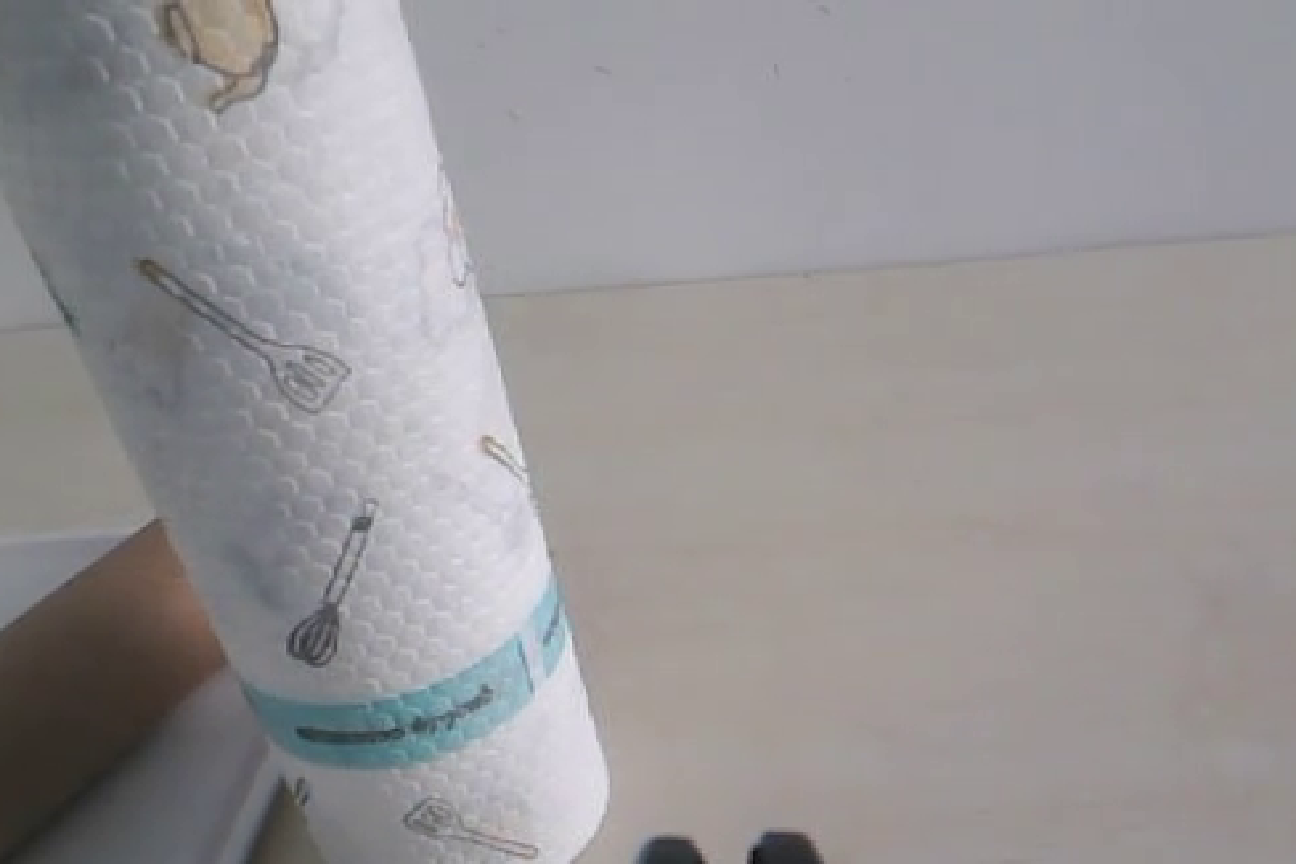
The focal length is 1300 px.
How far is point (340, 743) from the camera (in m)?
0.306
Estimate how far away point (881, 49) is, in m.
0.602
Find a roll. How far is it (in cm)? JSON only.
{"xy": [218, 170], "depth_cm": 22.6}
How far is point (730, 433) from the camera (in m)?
0.543
